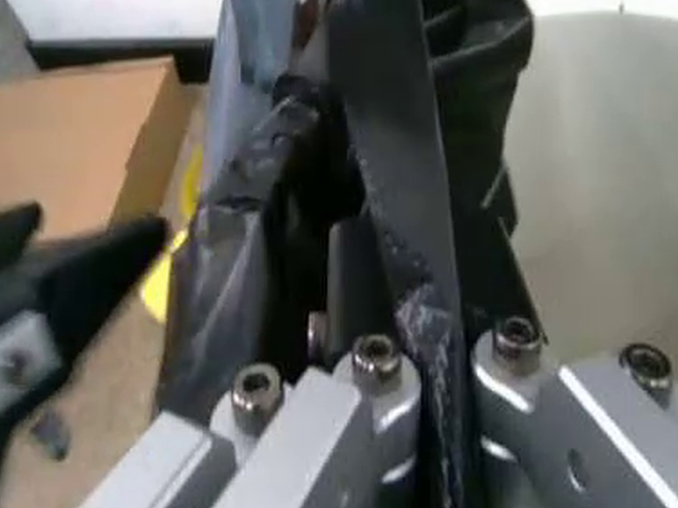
<question>What is the distance between the camera and the spot at column 557, row 241? In cm, please. Number only.</question>
<answer>30.8</answer>
<question>how far away is the spot at column 621, row 163 from the spot at column 601, row 169
In cm, please. Number only.</question>
<answer>0.9</answer>
<question>What is the depth value of the spot at column 660, row 279? In cm, please. Number only.</question>
<answer>29.2</answer>
<question>Estimate the camera's range to the spot at column 604, row 169. In cm, please. Number only.</question>
<answer>27.9</answer>
<question>Distance, the spot at column 660, row 279 to the spot at column 557, row 241? In cm, please. Number only.</question>
<answer>5.0</answer>
<question>From this vantage point, how far off is the spot at column 621, row 163? In cm, please. Number only.</question>
<answer>27.4</answer>
<question>What depth does the camera see the spot at column 664, row 183 at? In cm, please. Number only.</question>
<answer>26.8</answer>
<question>Estimate the true distance between the spot at column 664, row 183 and the spot at column 604, row 169. In cm, please. Number only.</question>
<answer>2.6</answer>
